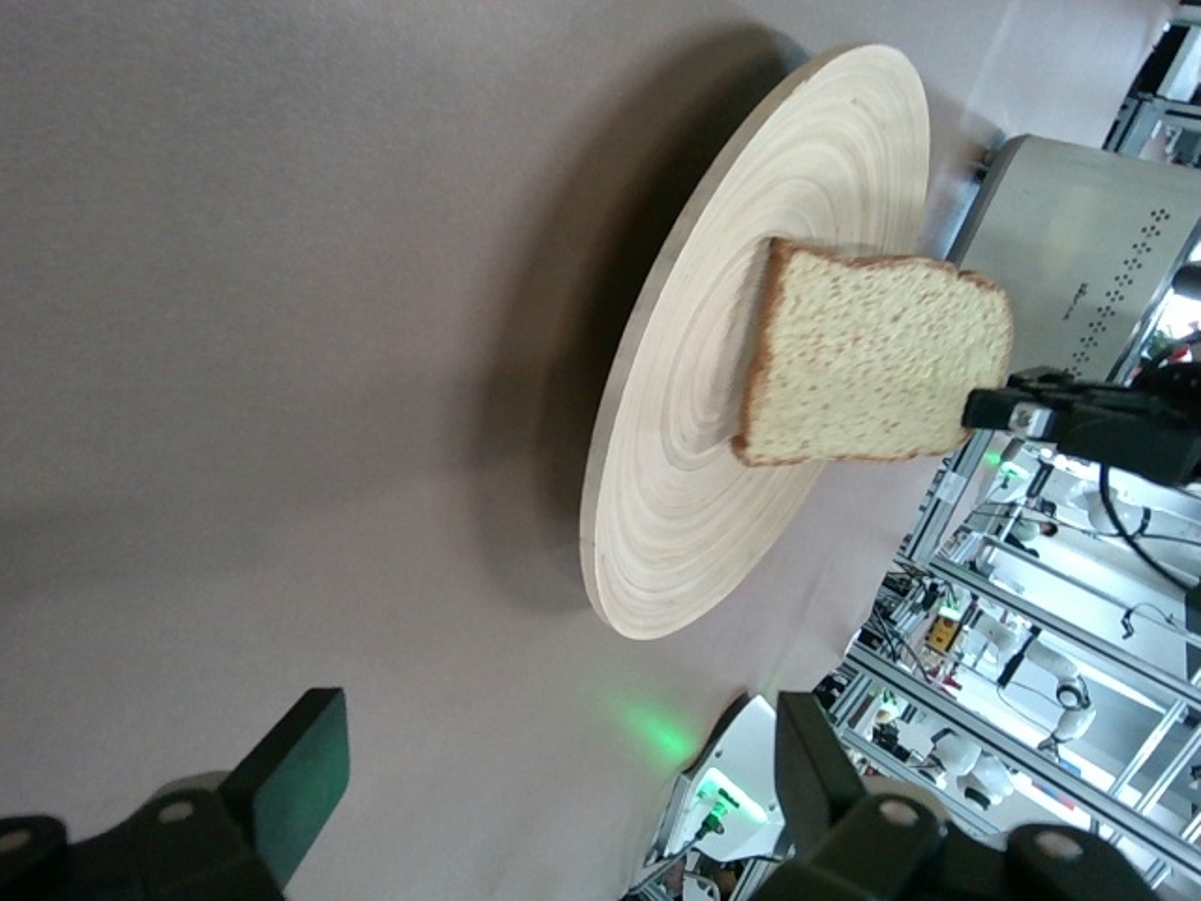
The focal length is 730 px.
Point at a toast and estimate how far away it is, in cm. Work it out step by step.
Pixel: (875, 357)
Endpoints: (865, 459), (889, 255)
Size in the image = sqrt((889 - 865)^2 + (459 - 255)^2) = 205 px
Physical size: about 11.8 cm
Depth = focal length * physical size / size in the image = 730 * 11.8 / 205 = 42.0 cm
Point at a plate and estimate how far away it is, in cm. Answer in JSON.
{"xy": [715, 470], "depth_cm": 42.0}
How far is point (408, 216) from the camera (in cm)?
20.4
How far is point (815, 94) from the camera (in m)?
0.280
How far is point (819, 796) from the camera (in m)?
0.118
